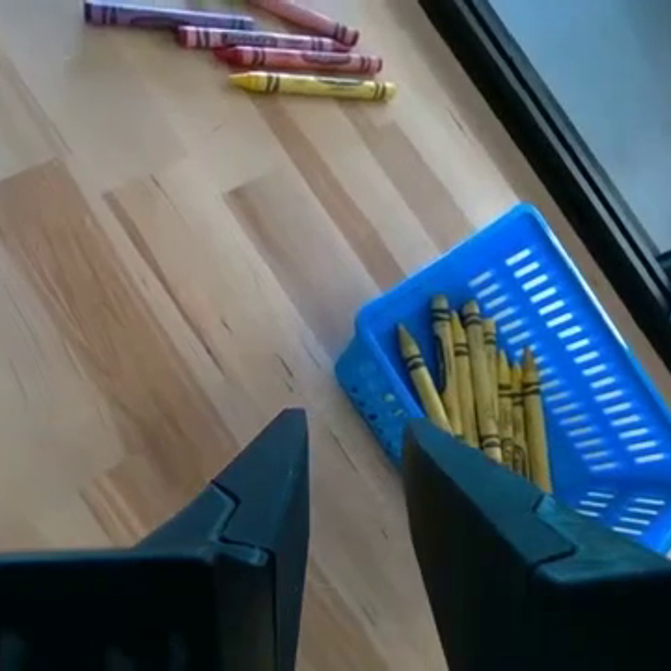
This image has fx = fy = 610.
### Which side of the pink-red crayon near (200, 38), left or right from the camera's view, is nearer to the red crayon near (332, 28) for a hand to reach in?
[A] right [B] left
[A] right

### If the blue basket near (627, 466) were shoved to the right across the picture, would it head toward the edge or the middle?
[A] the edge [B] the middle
[A] the edge

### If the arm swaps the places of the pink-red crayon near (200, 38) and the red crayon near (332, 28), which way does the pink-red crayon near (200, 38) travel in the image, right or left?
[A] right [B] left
[A] right

